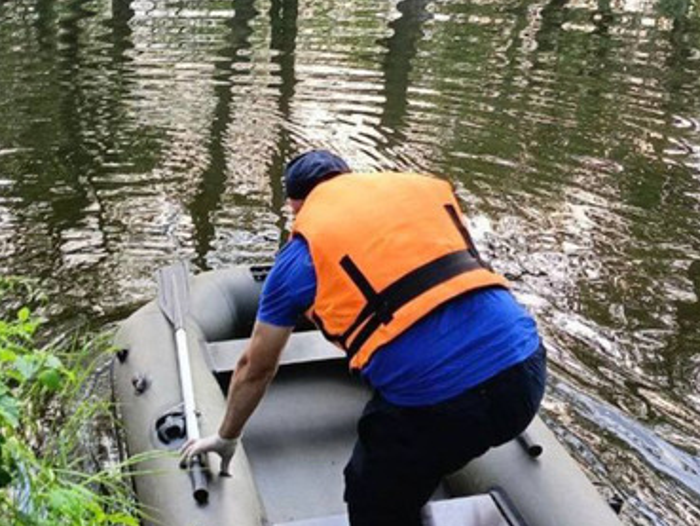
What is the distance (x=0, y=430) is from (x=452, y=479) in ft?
4.77

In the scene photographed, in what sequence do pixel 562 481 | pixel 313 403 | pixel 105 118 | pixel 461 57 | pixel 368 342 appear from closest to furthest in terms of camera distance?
pixel 368 342 → pixel 562 481 → pixel 313 403 → pixel 105 118 → pixel 461 57

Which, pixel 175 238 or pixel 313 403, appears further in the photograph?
pixel 175 238

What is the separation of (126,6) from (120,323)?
6.29 meters

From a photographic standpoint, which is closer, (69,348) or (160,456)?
(160,456)

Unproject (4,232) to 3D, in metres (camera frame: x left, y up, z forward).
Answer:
(1.84, 0.16, 5.52)

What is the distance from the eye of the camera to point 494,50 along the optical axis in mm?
8795

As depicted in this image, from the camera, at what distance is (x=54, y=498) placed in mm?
2521

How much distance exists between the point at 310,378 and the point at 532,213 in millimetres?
2477

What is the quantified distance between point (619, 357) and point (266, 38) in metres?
5.26

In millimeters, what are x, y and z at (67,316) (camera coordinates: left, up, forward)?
(1305, -246, 4809)

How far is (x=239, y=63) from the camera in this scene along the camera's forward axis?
8292 mm

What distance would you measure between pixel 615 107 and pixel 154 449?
203 inches

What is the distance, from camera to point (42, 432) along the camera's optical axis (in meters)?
3.85

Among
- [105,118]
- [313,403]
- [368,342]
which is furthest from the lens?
[105,118]

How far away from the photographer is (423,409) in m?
2.58

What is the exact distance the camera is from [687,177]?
649cm

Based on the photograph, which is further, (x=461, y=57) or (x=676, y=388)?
(x=461, y=57)

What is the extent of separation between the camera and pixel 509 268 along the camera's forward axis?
17.7 ft

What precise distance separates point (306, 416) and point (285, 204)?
2424 mm

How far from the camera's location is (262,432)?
3668 millimetres

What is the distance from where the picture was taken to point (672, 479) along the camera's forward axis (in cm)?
387

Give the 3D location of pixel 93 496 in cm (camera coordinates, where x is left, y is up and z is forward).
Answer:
(67, -62, 275)
